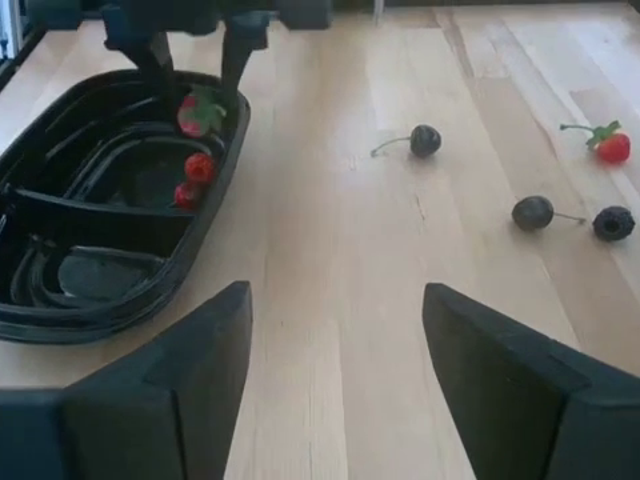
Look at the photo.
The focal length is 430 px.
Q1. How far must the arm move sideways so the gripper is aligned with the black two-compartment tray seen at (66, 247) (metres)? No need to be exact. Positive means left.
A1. +0.17

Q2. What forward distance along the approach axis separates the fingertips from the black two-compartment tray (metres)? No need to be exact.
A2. 0.18

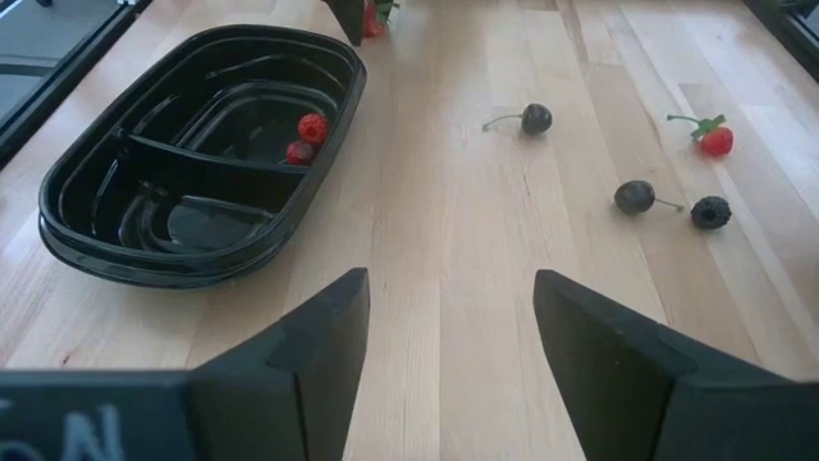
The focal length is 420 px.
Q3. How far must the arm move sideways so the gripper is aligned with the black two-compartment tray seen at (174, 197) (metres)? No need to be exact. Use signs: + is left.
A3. +0.17

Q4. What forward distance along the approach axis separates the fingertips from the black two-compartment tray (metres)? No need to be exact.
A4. 0.18

